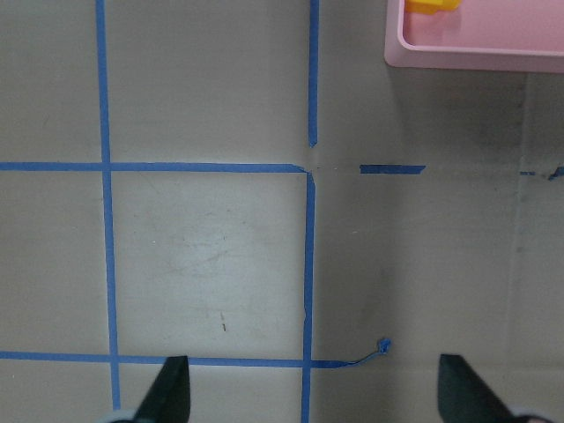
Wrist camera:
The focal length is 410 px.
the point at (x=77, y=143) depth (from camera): 47.7 cm
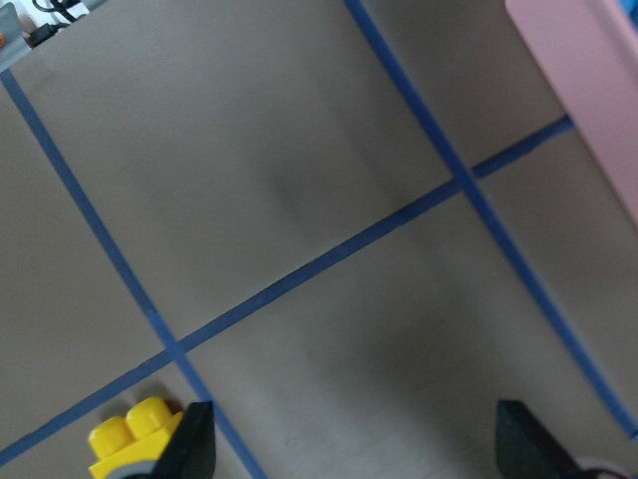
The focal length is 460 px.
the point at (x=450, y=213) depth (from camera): 31.6 cm
